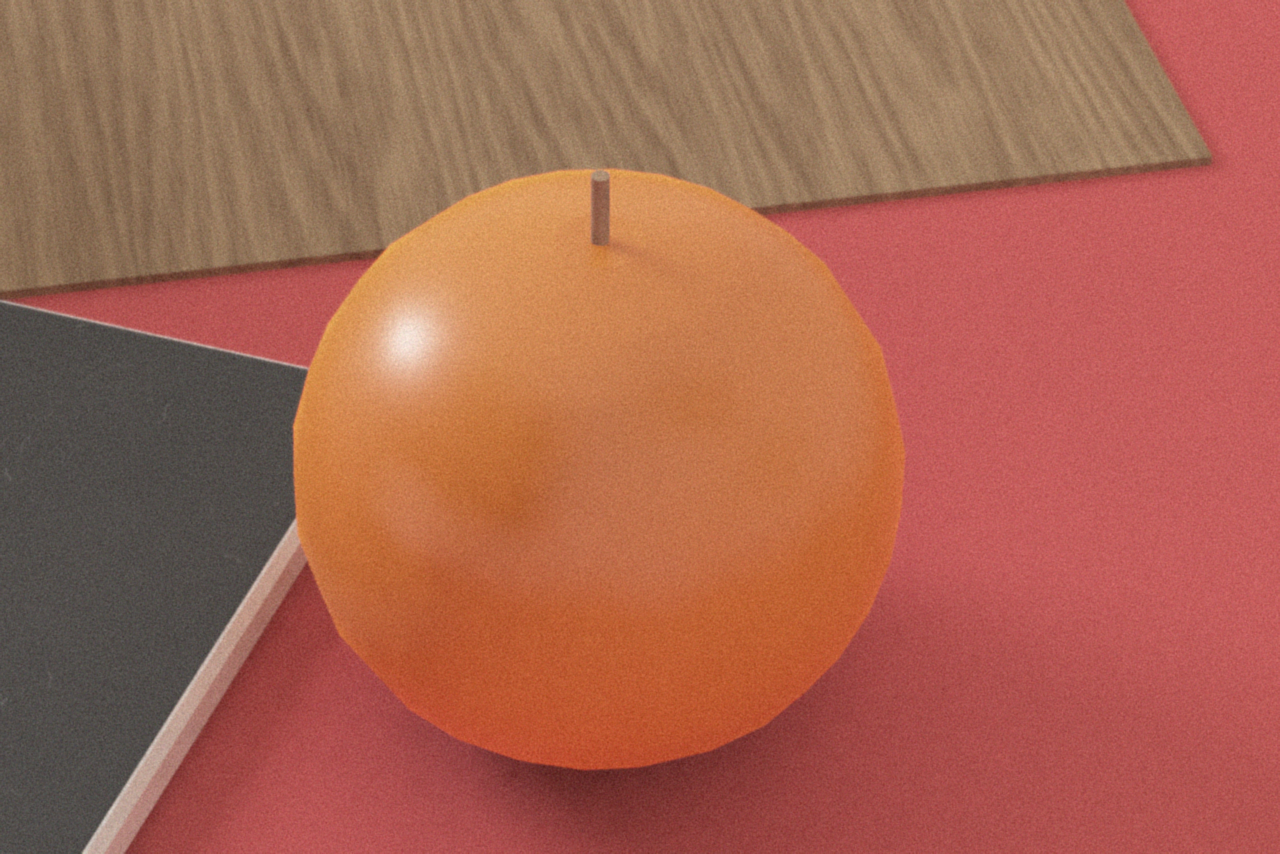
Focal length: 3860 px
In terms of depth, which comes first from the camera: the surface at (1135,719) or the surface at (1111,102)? surface at (1135,719)
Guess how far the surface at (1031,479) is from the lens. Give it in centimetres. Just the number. 58.0
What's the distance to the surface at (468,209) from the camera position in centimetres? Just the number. 51.1
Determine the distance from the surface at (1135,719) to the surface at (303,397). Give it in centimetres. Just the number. 12.5
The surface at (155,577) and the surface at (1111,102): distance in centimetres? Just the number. 20.0
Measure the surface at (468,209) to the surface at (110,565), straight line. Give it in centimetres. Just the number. 8.1
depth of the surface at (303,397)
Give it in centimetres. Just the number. 51.4
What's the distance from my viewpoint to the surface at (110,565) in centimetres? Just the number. 55.0
